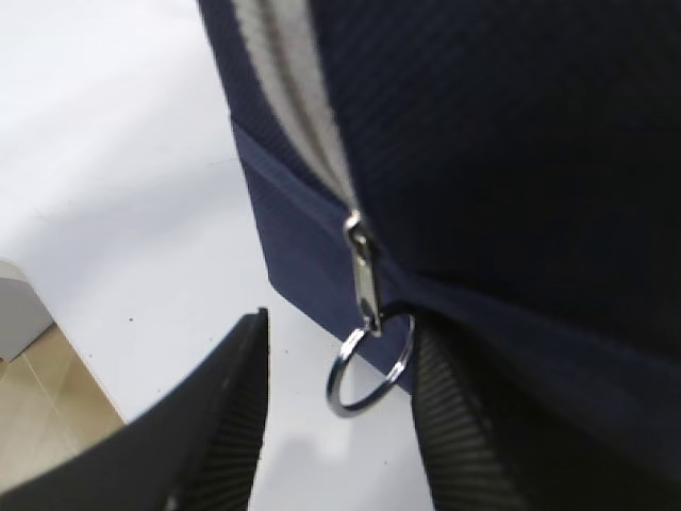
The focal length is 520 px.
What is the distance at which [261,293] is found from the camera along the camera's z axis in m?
0.21

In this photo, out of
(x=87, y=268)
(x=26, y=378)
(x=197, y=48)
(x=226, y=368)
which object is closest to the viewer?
(x=226, y=368)

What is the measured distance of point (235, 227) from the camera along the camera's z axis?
23.5 centimetres

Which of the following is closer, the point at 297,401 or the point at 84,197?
the point at 297,401

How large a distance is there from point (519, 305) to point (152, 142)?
25.1 cm

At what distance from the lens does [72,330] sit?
21.2 cm

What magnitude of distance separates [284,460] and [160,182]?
0.15 m

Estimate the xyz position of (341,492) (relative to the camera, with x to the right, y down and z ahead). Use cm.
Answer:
(-0.1, 7.9, 16.2)

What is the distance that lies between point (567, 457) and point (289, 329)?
0.14m

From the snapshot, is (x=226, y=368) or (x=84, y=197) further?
(x=84, y=197)

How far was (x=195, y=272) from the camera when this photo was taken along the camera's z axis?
0.22 metres

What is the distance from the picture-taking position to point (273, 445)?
0.17 meters

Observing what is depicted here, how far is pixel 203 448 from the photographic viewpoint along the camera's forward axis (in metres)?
0.07

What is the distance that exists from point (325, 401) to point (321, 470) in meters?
0.02

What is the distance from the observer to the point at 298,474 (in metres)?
0.17

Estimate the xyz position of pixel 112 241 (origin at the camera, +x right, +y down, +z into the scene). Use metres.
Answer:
(-0.106, 0.002, 0.241)

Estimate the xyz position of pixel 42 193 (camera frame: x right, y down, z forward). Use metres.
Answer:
(-0.157, -0.022, 0.274)

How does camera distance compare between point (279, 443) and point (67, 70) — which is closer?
point (279, 443)

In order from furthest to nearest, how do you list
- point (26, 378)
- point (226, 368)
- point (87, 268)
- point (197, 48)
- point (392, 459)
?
1. point (26, 378)
2. point (197, 48)
3. point (87, 268)
4. point (392, 459)
5. point (226, 368)

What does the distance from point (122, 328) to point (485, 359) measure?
0.16 m

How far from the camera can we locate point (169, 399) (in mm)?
81

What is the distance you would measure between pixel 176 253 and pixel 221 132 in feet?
0.27

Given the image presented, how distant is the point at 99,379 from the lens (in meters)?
0.20
